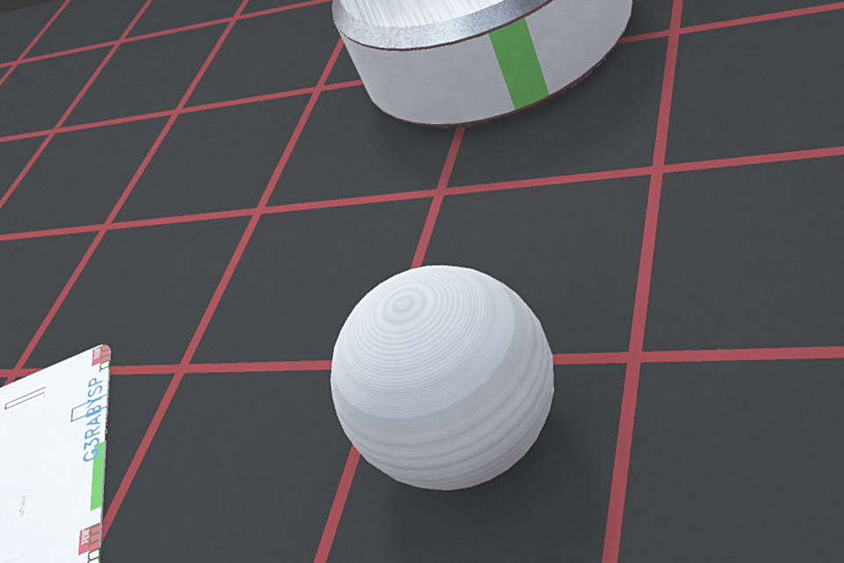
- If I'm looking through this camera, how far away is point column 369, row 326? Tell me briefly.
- Close to 17.4cm.
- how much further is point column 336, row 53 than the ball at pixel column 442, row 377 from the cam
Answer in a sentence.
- It's 16.9cm farther away.
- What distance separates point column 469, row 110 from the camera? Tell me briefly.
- Roughly 26.7cm.
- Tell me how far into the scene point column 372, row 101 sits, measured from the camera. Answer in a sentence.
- That's 30.5cm.
